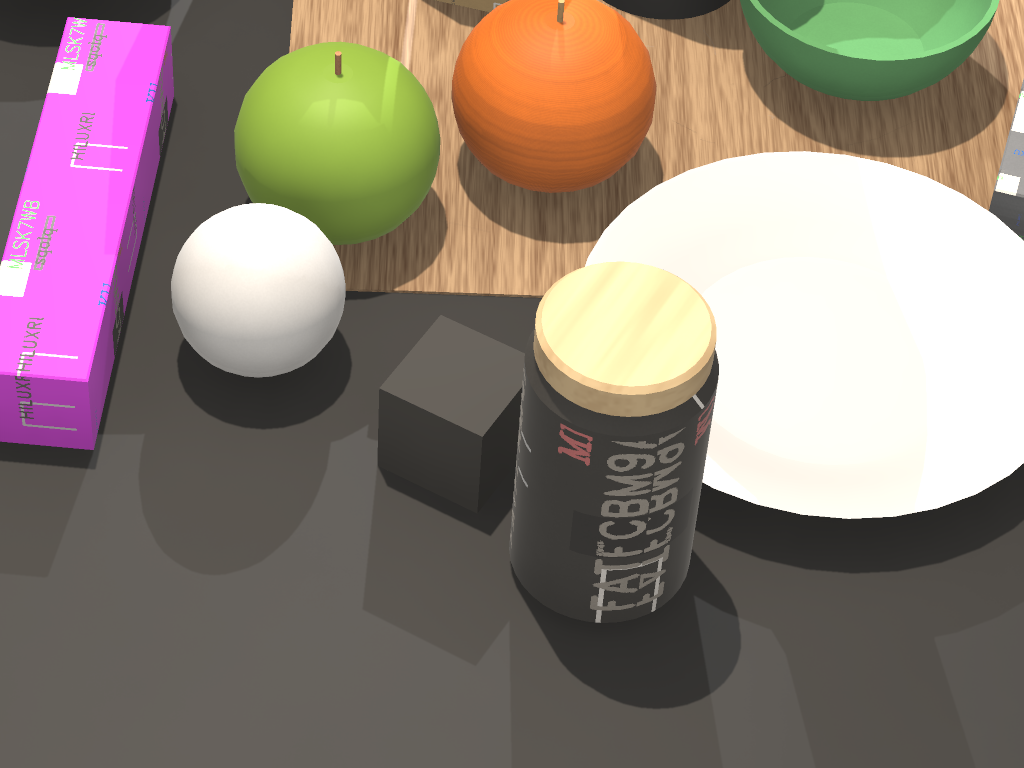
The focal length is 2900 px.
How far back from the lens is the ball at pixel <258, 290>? ~107.6 cm.
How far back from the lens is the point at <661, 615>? ~105.7 cm.
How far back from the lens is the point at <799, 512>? ~106.1 cm.
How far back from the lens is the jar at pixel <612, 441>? ~97.2 cm.
